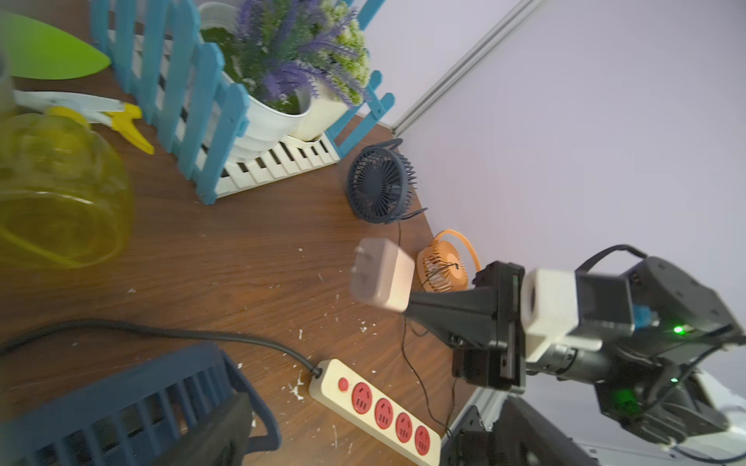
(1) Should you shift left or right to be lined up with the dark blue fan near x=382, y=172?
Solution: Right.
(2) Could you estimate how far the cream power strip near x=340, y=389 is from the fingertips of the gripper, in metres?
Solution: 0.277 m.
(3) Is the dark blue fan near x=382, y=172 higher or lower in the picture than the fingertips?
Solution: Higher.
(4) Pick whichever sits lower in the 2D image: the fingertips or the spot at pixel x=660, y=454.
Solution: The spot at pixel x=660, y=454.
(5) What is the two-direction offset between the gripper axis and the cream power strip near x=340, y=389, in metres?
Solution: 0.043 m left; 0.217 m down.
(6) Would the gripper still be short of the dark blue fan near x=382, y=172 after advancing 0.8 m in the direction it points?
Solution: No.
